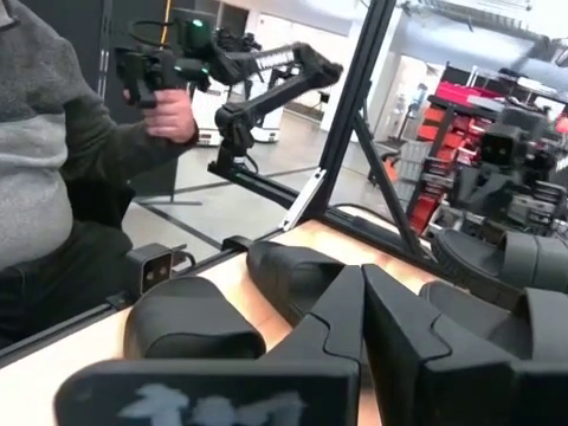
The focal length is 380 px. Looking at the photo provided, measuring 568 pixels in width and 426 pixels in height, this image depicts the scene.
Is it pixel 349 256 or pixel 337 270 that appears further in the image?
pixel 349 256

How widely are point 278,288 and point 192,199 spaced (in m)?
2.60

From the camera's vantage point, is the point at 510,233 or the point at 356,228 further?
the point at 356,228

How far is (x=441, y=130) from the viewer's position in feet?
7.59

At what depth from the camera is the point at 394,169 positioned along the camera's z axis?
2.79m

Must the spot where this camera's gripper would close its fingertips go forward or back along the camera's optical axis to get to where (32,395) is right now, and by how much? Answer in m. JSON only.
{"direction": "forward", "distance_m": 0.197}

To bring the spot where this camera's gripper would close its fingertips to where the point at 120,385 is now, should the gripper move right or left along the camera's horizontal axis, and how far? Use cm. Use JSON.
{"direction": "left", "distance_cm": 3.7}

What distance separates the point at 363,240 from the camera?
734mm

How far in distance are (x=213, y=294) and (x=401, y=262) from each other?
1.391 ft

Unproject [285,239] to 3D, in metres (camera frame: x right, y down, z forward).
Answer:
(0.005, 0.046, 0.661)

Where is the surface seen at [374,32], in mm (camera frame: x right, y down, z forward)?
(157, -313, 647)

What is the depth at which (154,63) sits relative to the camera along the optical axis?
0.61 m

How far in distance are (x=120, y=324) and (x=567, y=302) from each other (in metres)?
0.37

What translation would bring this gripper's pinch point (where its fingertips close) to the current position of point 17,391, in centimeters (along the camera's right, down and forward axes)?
(-22.0, 11.5, 19.7)

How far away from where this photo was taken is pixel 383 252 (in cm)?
71.4

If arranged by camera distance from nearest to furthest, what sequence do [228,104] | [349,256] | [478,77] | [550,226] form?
[550,226]
[349,256]
[228,104]
[478,77]

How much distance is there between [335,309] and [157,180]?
9.358 feet

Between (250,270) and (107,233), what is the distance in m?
0.45

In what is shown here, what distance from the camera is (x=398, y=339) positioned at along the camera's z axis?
6.7cm

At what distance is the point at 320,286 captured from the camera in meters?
0.49

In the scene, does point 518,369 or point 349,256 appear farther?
point 349,256

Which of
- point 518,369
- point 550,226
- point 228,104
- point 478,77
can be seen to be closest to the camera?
point 518,369

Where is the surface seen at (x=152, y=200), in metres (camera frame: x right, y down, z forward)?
(-0.914, -0.087, 2.777)

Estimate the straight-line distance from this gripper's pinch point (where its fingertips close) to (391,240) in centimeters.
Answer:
64.4

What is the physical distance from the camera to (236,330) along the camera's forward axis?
0.33 meters

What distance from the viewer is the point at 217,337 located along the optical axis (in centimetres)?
31.8

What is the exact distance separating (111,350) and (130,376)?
14.38 inches
